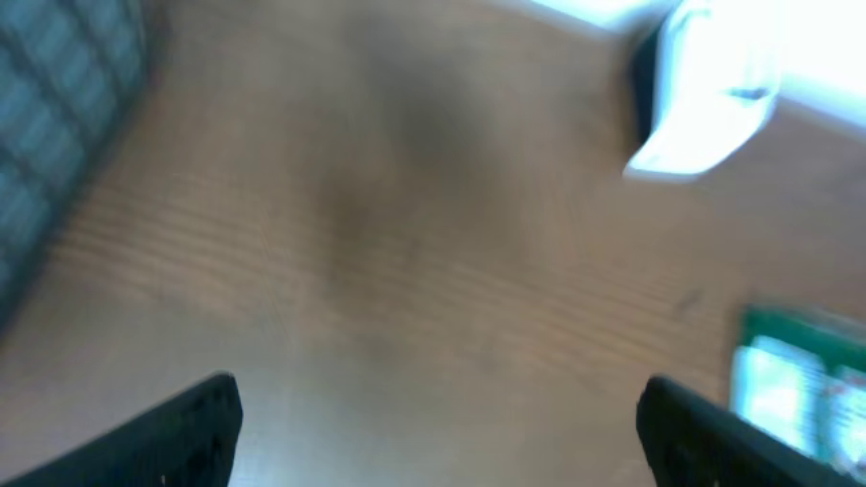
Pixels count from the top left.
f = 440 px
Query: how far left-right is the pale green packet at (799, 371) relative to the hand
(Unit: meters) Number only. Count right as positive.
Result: +0.308
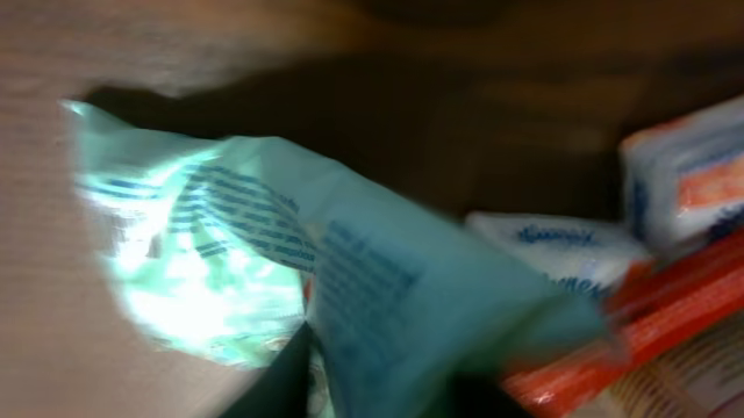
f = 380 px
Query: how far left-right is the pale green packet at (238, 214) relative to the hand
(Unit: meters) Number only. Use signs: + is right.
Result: -0.032
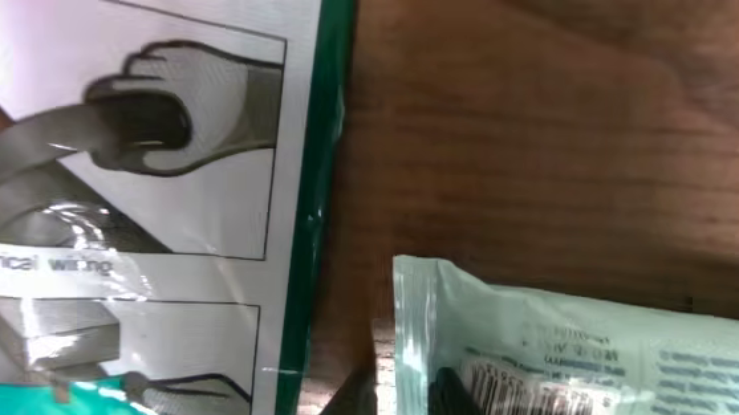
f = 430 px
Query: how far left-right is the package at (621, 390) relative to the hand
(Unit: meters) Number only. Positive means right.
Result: +0.046
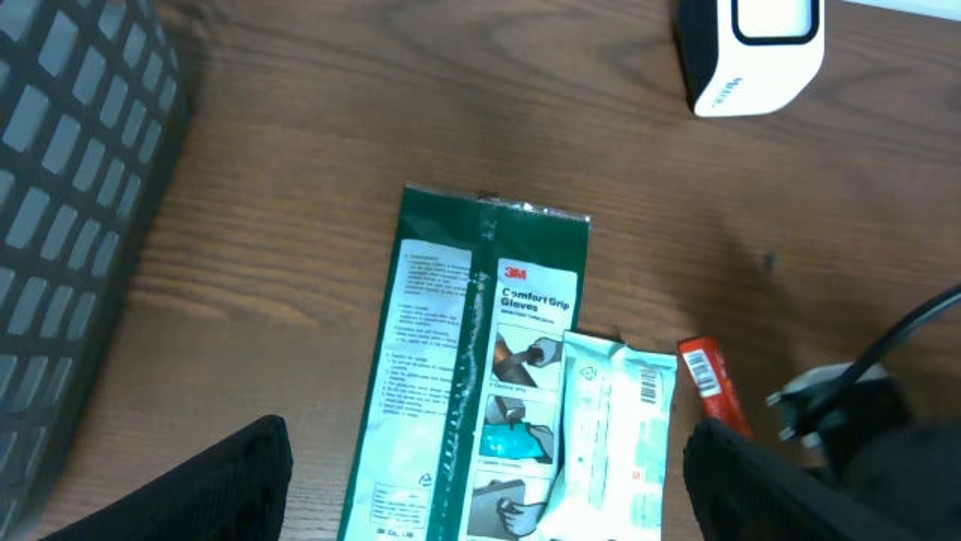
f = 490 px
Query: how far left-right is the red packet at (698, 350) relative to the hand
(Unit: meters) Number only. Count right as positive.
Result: +0.158
